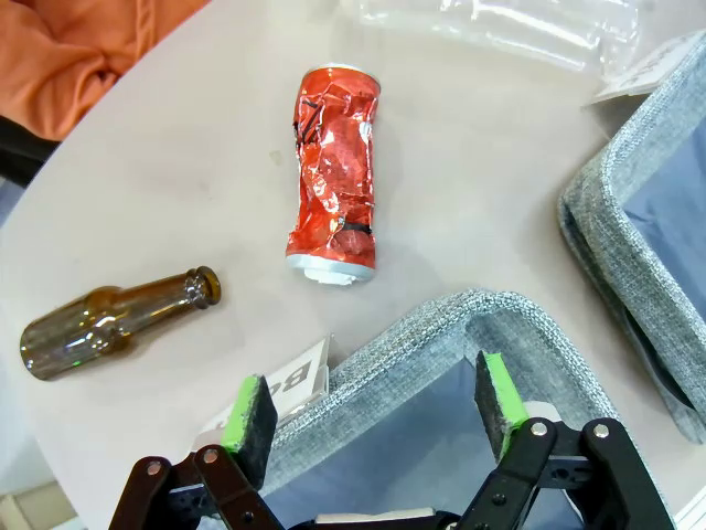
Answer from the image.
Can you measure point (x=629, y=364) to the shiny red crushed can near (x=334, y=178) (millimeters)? 226 millimetres.
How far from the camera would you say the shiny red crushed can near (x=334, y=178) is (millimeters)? 220 millimetres.
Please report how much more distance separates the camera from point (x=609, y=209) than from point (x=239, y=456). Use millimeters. 56 millimetres.
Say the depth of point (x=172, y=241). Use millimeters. 279 millimetres.
